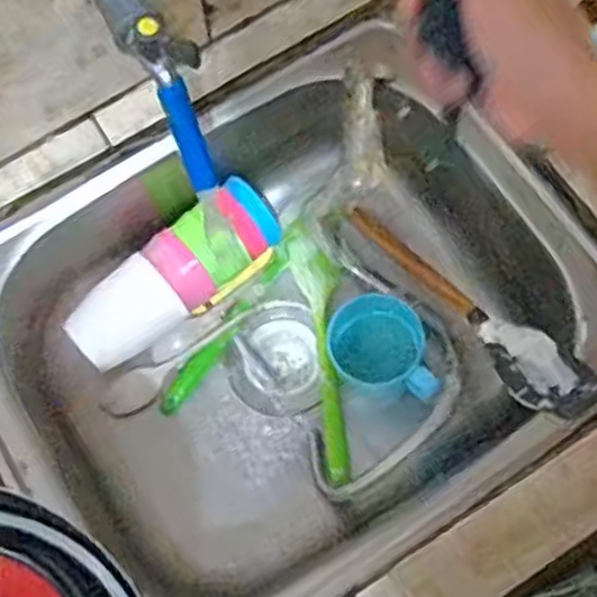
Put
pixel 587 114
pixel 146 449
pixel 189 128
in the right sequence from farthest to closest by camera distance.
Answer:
1. pixel 146 449
2. pixel 189 128
3. pixel 587 114

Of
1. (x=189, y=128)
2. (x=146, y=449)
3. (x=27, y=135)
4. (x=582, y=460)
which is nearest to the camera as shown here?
(x=189, y=128)

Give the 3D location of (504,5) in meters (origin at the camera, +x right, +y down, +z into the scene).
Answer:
(0.096, -0.137, 0.389)

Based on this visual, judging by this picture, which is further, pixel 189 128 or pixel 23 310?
pixel 23 310

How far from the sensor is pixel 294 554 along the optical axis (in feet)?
2.42

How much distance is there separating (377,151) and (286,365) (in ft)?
0.87

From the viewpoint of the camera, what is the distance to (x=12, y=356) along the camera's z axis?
70.3 cm

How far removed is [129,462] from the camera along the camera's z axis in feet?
2.39

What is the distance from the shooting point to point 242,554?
73.1 cm

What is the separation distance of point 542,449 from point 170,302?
0.36 m

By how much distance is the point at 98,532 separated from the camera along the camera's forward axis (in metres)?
0.69

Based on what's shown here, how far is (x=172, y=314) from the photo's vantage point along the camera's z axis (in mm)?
777

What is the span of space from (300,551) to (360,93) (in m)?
0.40

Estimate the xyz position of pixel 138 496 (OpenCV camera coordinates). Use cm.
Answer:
(-14.0, 17.3, 71.9)

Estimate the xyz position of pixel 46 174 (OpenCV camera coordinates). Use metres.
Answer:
(-0.207, -0.102, 0.671)

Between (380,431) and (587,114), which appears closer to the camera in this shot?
(587,114)

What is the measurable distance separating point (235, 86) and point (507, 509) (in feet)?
1.34

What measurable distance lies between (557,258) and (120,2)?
39.0 cm

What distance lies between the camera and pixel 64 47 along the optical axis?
0.61 metres

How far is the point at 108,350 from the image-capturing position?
0.75 m

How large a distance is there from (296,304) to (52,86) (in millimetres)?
297

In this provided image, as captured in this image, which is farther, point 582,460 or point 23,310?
point 23,310

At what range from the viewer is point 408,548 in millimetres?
592
